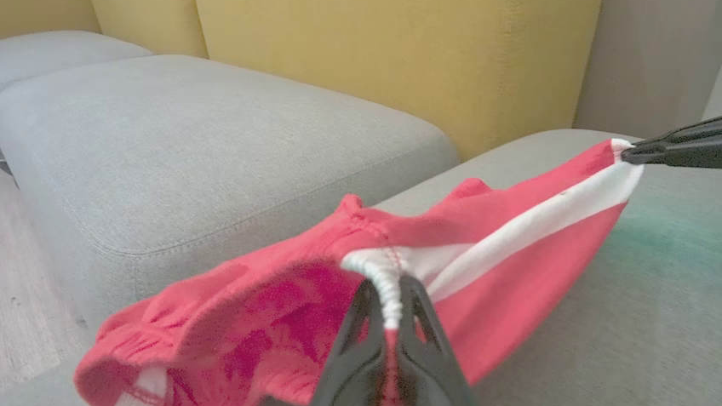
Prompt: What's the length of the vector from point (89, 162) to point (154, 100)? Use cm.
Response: Approx. 23.1 cm

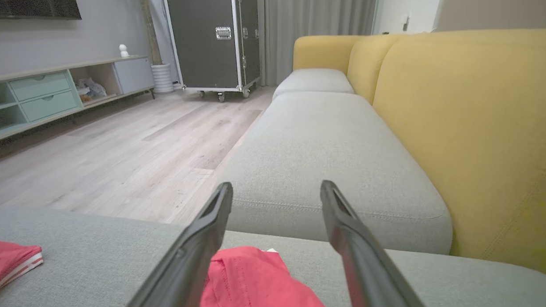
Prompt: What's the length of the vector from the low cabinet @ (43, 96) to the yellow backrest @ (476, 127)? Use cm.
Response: Approx. 243.9 cm

